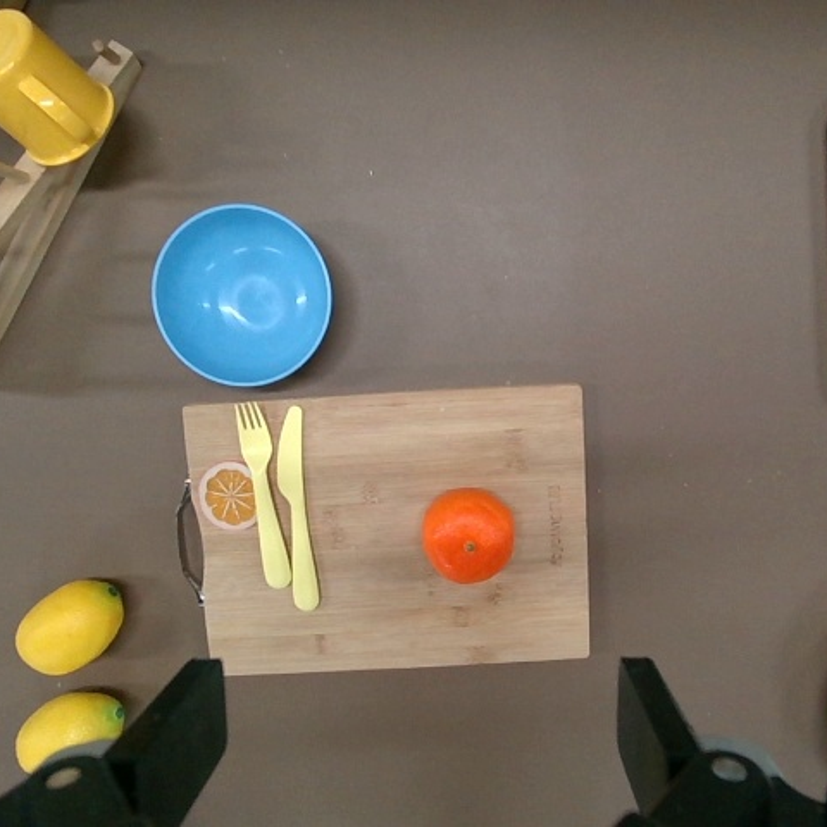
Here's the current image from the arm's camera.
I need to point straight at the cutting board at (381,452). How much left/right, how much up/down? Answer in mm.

left by 60 millimetres, then up by 2 millimetres

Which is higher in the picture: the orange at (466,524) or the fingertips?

the orange at (466,524)

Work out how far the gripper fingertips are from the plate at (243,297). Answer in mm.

roughly 439 millimetres

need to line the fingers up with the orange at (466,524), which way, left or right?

right

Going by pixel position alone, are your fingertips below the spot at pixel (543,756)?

no

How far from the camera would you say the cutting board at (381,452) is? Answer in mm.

roughly 552 millimetres

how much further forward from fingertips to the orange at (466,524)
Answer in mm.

roughly 338 millimetres

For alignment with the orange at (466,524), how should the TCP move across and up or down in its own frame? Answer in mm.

right by 10 millimetres, then down by 46 millimetres

